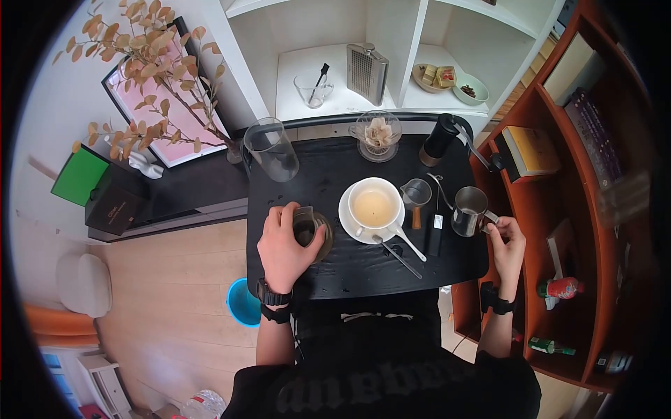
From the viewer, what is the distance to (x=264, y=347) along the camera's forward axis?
33.5cm

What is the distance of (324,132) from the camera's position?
3.014ft

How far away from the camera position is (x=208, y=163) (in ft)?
3.008

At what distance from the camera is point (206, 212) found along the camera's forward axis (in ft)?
3.467

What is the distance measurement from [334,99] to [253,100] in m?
0.232

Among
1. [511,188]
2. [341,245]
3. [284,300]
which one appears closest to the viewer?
[284,300]

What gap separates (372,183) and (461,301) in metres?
1.053

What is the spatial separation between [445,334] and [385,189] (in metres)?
1.073

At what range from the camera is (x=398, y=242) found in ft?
1.514

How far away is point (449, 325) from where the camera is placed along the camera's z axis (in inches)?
39.21

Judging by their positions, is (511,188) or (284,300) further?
(511,188)

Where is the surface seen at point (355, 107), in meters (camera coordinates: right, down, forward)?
(0.047, -0.286, 0.541)

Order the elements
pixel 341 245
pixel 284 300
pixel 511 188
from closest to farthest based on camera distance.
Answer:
pixel 284 300, pixel 341 245, pixel 511 188

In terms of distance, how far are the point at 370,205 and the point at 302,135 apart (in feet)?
1.999

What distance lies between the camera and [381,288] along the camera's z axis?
1.445ft

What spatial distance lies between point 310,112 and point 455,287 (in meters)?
1.148

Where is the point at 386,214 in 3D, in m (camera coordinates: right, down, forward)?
(0.103, 0.006, 0.454)

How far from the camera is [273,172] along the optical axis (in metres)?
0.522

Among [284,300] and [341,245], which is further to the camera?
[341,245]

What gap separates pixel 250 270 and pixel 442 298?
3.493 feet

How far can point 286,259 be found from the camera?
0.330m

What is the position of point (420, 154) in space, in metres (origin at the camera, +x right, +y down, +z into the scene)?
(0.208, -0.143, 0.503)
